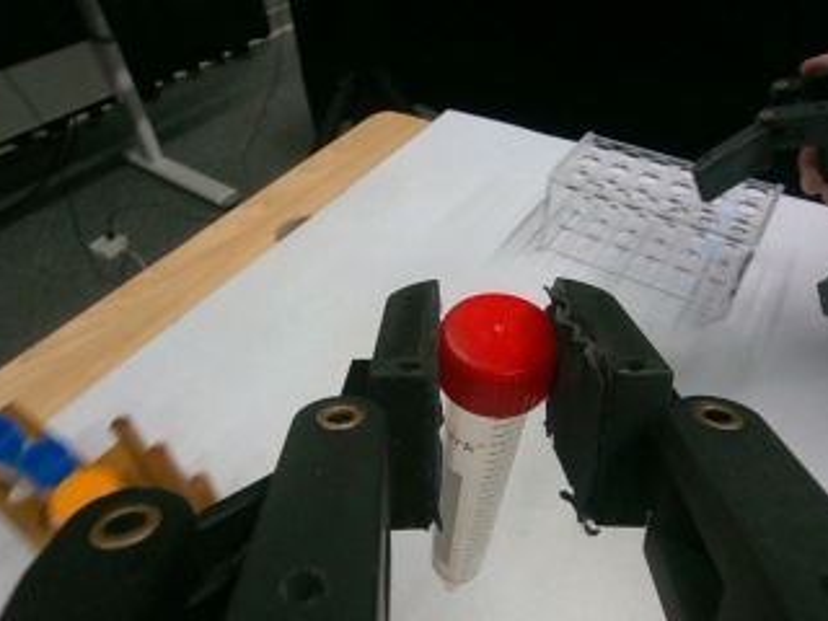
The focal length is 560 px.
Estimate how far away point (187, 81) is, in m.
2.242
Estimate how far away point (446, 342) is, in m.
0.094
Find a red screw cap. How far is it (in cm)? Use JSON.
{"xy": [498, 348], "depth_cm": 9.4}
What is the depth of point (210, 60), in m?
2.301
